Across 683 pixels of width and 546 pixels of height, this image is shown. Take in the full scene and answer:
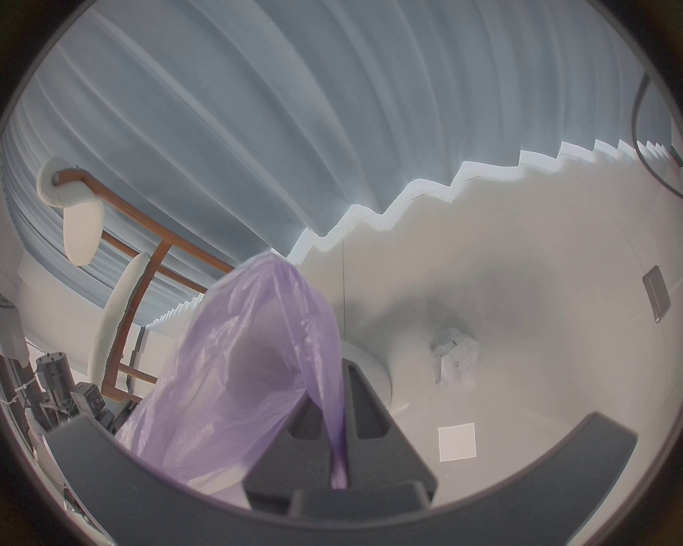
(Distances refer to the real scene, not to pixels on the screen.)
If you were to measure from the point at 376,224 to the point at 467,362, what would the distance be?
0.445m

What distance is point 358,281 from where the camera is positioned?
48.9 cm

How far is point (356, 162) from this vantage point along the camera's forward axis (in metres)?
0.384

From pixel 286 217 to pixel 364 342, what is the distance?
0.481 meters

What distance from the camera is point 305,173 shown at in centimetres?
46.0

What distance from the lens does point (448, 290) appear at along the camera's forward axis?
1.162ft

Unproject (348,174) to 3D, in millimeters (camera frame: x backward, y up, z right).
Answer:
(-466, 268, 20)

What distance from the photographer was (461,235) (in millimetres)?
396

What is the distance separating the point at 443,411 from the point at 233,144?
26.56 inches

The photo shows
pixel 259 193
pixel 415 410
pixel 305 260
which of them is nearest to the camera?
pixel 415 410

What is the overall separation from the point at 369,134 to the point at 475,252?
1.189ft

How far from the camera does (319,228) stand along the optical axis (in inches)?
22.57

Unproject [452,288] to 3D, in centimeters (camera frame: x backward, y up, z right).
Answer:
(-35.2, -3.1, 23.3)

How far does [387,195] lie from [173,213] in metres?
0.691

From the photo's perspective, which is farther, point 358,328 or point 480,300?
point 358,328

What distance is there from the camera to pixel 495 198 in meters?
0.388

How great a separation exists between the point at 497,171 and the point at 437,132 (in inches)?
10.32

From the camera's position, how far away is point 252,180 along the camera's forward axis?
0.495 m

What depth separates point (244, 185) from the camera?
0.485m

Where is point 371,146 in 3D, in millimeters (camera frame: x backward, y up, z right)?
(-386, 302, 74)

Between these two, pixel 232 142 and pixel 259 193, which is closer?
pixel 232 142

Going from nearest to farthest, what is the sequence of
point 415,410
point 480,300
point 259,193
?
1. point 415,410
2. point 480,300
3. point 259,193
